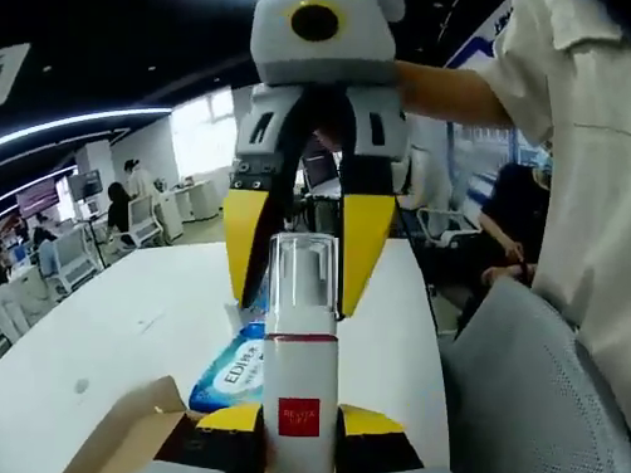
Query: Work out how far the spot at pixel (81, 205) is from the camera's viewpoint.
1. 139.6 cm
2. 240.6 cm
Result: 2
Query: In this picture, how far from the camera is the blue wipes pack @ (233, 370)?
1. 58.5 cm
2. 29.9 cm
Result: 2
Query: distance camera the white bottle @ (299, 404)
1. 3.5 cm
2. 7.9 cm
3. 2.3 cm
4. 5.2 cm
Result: 2
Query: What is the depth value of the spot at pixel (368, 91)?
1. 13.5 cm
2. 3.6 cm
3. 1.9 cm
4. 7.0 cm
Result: 1
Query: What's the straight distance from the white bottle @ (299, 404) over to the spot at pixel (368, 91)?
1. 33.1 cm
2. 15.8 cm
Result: 2
